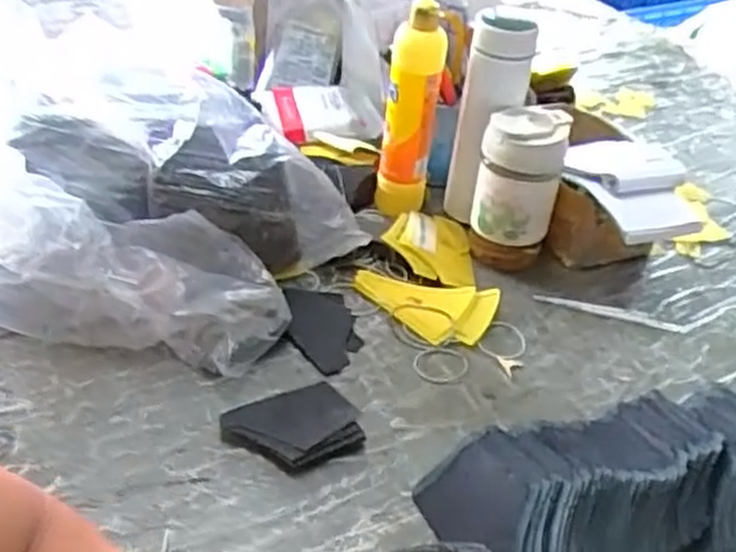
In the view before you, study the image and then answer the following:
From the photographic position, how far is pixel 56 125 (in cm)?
67.7

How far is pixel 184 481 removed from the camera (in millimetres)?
577

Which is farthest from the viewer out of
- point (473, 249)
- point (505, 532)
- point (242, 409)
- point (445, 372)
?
point (473, 249)

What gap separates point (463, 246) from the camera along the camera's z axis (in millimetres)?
843

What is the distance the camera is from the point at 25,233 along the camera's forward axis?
1.930 feet

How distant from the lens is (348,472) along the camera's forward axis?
599 millimetres

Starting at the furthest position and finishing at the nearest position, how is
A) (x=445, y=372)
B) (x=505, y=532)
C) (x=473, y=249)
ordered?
1. (x=473, y=249)
2. (x=445, y=372)
3. (x=505, y=532)

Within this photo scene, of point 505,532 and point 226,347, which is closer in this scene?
point 505,532

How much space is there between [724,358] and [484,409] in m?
0.250

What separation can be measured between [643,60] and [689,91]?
0.395 ft

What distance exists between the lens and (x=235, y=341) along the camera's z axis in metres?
0.659

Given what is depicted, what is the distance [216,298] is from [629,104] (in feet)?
2.430

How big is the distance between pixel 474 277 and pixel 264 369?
0.241m

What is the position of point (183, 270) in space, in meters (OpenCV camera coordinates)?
(-0.154, -0.005, 0.662)

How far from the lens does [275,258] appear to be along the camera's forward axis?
0.762 meters

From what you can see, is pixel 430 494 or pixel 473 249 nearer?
pixel 430 494

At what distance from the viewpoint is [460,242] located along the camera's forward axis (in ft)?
2.768

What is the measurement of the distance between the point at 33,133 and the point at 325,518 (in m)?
0.396

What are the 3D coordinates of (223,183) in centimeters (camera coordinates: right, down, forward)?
(-12.5, -8.0, 68.7)

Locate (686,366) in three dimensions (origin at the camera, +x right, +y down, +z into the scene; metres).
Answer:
(0.295, 0.083, 0.731)

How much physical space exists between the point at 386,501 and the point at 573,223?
370mm

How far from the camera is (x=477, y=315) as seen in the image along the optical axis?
741 millimetres

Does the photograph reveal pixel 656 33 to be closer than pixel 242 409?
No
